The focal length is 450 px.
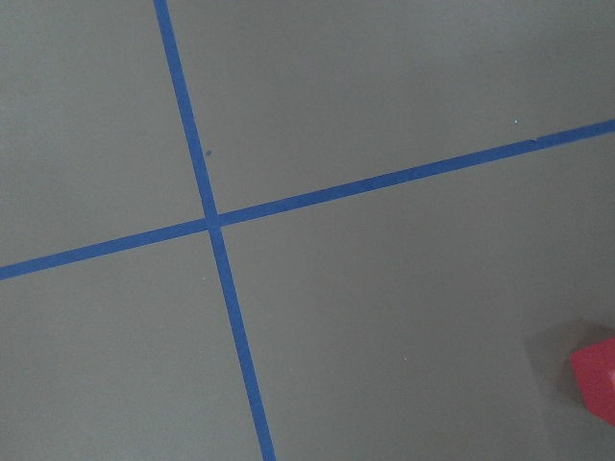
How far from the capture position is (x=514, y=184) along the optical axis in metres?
0.363

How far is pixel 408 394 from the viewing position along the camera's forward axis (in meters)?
0.361

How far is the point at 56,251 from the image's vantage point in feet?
1.183

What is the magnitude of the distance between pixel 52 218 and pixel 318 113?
0.761 feet

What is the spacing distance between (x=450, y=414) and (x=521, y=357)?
7.4cm

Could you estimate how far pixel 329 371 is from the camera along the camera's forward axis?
1.185 ft

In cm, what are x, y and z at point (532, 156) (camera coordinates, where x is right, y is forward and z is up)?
(18.4, 36.4, 6.2)

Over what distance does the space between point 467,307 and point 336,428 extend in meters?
0.144

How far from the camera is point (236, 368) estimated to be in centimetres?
36.1

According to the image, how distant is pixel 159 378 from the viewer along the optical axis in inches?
14.18

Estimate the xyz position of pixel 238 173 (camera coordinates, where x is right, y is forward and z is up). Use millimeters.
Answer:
(-56, 362, 48)

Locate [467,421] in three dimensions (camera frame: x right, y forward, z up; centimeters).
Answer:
(13.0, 36.1, -15.3)

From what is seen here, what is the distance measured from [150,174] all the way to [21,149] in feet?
0.351

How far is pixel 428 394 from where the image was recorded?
361mm

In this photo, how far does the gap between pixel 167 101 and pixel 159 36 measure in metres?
0.053

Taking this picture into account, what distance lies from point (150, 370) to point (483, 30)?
388 mm

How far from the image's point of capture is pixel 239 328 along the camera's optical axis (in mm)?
361

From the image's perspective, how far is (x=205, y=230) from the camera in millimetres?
362
